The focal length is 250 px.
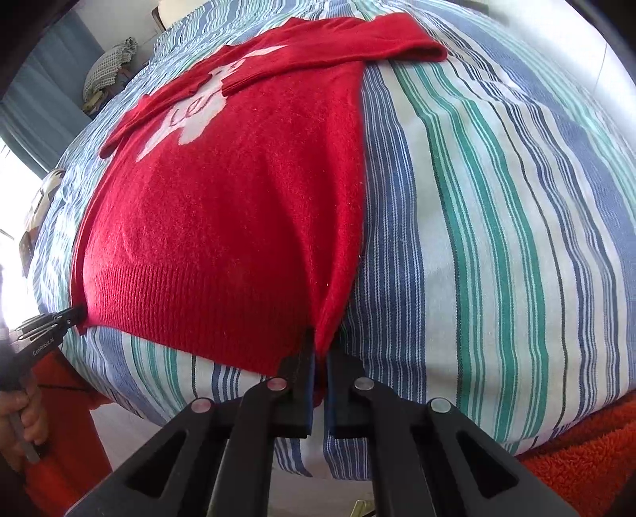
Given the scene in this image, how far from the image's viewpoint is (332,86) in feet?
0.463

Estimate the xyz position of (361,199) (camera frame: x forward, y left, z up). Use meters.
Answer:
(0.107, -0.019, 0.034)

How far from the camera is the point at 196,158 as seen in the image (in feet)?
0.472

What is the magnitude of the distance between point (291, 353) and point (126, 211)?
0.174 metres

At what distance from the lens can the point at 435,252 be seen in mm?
97

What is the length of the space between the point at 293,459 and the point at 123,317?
13.3 centimetres

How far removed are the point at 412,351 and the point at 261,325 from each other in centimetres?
6.4

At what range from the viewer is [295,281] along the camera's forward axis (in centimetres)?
10.5

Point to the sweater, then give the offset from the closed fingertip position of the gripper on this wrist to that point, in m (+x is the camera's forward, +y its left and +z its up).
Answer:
(239, 207), offset (-0.013, 0.042, 0.070)

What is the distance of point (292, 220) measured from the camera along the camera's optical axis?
109 millimetres

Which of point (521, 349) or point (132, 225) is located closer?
point (521, 349)

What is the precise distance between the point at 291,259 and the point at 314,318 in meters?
0.027

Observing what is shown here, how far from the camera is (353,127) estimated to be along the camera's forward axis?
4.63 inches

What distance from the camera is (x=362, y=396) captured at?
71 mm

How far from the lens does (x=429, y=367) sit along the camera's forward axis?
85mm

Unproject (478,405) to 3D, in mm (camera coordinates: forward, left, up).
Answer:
(74, -64, -53)

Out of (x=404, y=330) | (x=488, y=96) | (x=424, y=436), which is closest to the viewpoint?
(x=424, y=436)

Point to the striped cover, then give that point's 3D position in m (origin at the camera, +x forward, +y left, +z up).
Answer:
[497,199], at (0.096, -0.089, 0.038)

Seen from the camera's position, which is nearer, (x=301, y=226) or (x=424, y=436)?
(x=424, y=436)
